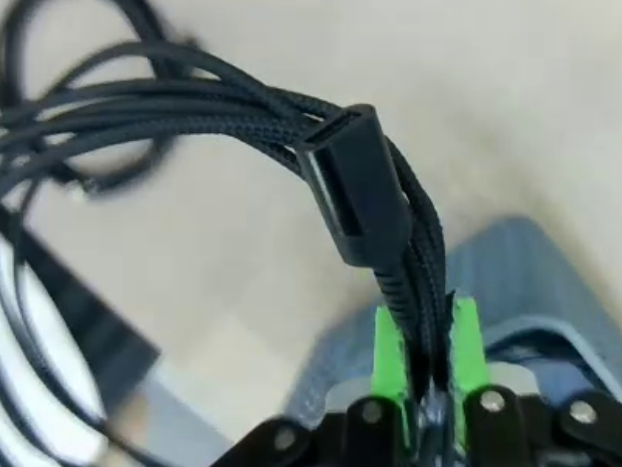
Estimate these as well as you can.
The camera sees the spot at (106,38) at a depth of 35 centimetres.
The camera sees the spot at (539,140) at a depth of 32 centimetres.
The camera sees the spot at (321,231) at a depth of 38 centimetres.
The camera sees the spot at (45,61) at a depth of 37 centimetres.
The camera sees the spot at (234,118) at a depth of 13 centimetres.
